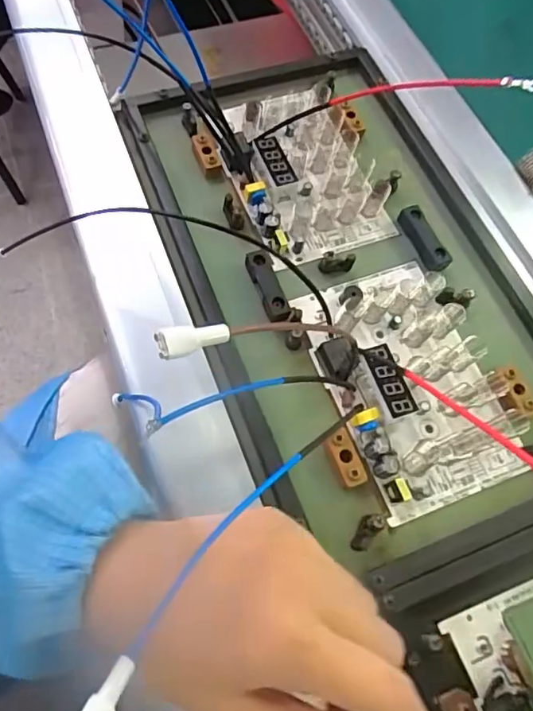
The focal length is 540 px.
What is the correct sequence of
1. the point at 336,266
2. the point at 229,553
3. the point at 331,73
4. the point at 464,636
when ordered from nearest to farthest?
the point at 229,553 < the point at 464,636 < the point at 336,266 < the point at 331,73

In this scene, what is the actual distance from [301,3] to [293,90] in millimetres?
173

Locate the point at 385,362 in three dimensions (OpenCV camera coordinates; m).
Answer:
(0.065, 0.002, 0.311)

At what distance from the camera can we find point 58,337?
1066 mm

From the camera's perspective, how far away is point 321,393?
0.316 metres

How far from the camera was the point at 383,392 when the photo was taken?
0.304 m

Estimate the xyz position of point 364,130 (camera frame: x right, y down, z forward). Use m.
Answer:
(0.069, -0.161, 0.380)

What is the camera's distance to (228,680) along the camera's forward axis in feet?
0.673

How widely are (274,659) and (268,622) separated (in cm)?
1.2

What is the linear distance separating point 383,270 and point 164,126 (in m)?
0.185

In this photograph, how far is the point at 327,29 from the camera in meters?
0.452

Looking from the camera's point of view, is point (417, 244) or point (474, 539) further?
point (417, 244)

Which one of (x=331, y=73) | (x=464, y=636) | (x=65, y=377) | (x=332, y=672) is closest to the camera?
(x=332, y=672)

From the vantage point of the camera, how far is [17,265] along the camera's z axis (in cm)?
112.3

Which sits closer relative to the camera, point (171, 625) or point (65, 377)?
point (171, 625)

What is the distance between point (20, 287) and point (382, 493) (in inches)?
40.83

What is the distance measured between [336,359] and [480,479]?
10.0cm

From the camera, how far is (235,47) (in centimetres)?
56.7

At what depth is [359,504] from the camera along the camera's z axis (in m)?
0.298

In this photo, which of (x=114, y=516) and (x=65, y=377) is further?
(x=65, y=377)

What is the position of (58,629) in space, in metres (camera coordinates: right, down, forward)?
(-0.084, 0.108, 0.219)

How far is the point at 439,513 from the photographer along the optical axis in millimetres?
303

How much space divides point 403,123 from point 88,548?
336 mm
